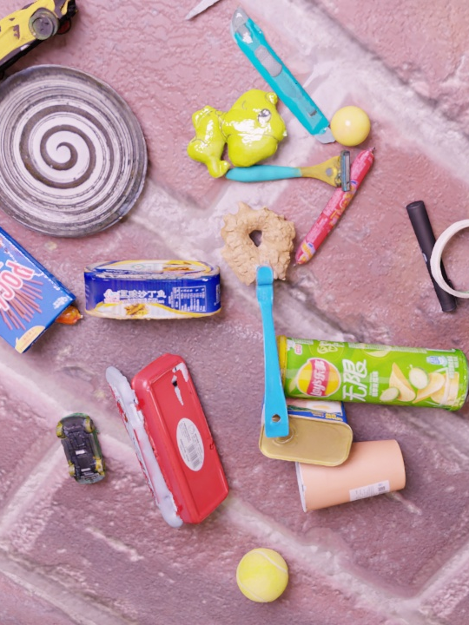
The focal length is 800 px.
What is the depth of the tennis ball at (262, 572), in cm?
100.3
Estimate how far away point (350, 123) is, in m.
0.795
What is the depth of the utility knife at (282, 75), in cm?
81.2
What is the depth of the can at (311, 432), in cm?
91.5
